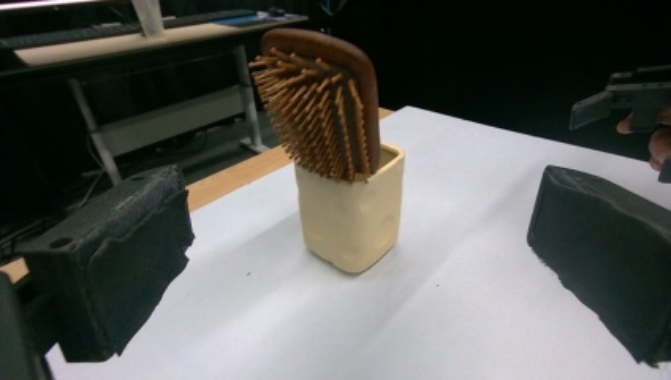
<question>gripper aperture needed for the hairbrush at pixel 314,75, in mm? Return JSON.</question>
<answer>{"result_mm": 76}</answer>
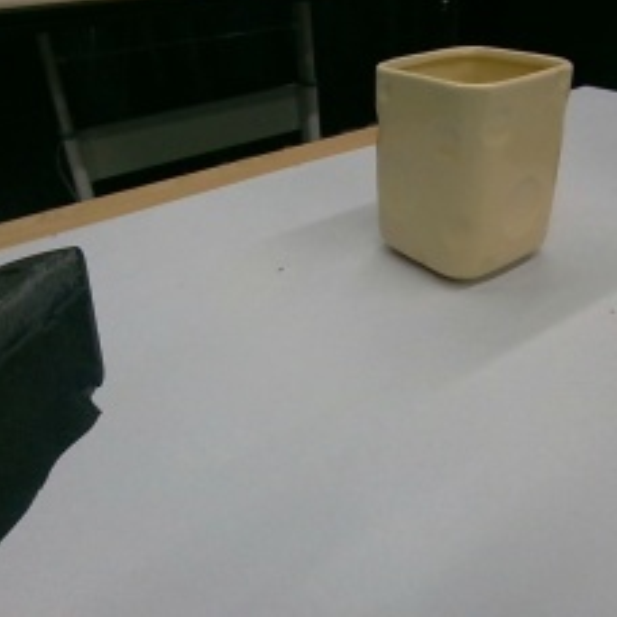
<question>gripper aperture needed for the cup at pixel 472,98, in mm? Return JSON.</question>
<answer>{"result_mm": 95}</answer>
